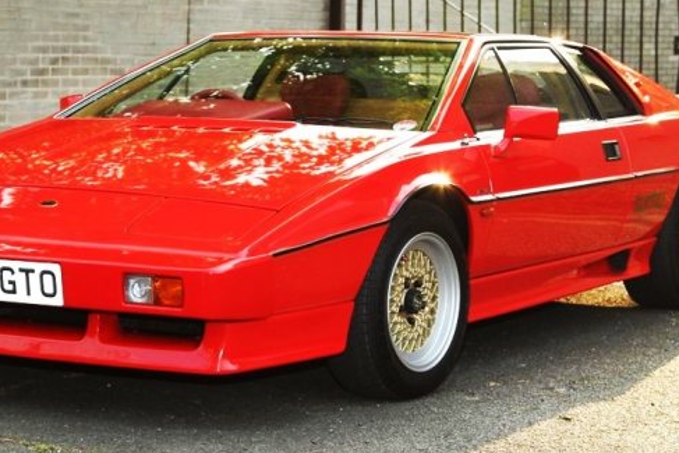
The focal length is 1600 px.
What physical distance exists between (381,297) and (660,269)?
8.10 ft

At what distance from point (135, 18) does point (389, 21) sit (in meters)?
3.78

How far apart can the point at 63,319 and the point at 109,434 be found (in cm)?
39

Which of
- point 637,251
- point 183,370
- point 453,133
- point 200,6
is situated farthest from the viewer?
point 200,6

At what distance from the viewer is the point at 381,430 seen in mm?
4967

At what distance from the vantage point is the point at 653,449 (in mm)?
4815

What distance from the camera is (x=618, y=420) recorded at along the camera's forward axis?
17.0 feet

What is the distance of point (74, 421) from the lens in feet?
16.3

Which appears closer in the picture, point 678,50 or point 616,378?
point 616,378

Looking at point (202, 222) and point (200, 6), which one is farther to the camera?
point (200, 6)

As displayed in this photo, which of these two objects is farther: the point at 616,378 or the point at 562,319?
the point at 562,319

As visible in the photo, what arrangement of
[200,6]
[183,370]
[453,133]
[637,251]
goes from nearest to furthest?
1. [183,370]
2. [453,133]
3. [637,251]
4. [200,6]

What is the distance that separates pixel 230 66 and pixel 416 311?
61.0 inches

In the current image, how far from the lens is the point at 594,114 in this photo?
22.3 feet

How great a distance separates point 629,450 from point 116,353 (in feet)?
5.09

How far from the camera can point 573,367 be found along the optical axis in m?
6.07

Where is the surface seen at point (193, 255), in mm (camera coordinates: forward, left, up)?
(4611, 423, -85)

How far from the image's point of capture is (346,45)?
20.5 ft

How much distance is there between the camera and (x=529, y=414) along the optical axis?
5.25m

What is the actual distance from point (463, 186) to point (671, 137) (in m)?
1.96

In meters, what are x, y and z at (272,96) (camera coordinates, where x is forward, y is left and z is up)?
(6.09, 0.26, 0.49)

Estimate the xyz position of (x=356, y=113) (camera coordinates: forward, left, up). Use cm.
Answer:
(580, -6, 41)

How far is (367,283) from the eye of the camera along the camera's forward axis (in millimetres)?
5077
